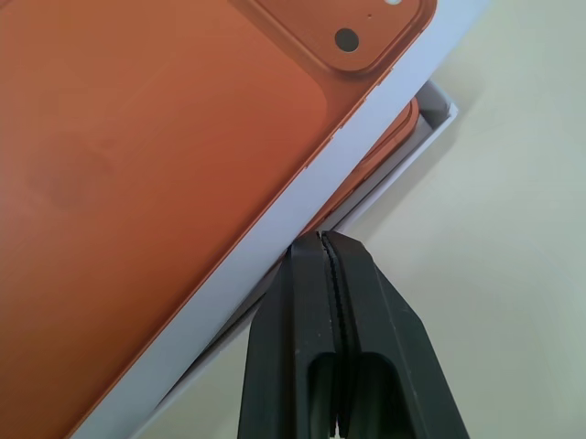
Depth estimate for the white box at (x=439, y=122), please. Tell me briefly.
11.7cm, roughly.
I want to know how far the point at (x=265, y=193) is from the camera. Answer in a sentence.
The camera is 9.4cm from the point at (x=265, y=193).
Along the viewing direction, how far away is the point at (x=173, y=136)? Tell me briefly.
9.4cm or so.
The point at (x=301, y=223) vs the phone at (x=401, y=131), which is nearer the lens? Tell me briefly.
The point at (x=301, y=223), I think.
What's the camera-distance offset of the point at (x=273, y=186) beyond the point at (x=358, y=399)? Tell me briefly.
Around 3.4cm deeper.
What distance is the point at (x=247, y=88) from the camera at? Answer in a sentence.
It's about 9.6cm away.
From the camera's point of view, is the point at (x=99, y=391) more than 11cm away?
No.
